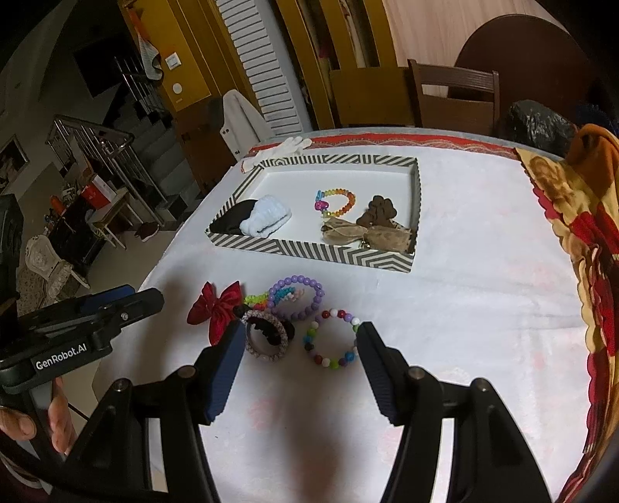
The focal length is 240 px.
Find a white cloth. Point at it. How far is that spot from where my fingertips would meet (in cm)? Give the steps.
Where the fingertips would meet: at (301, 330), depth ≈ 12.9 cm
White cloth: at (269, 213), depth ≈ 35.9 cm
Forward = object depth - fingertip depth = 35.9 - 12.9 = 23.0 cm
Right of the fingertips ≈ -4.6 cm
Down from the fingertips ≈ -11.5 cm
Straight-line distance = √(forward² + right² + down²) = √(23.0² + (-4.6)² + (-11.5)²) = 26.1 cm
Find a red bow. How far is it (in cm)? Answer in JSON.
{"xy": [213, 308], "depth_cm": 29.5}
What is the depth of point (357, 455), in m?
0.168
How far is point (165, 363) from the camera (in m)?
0.287
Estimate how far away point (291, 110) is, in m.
1.001
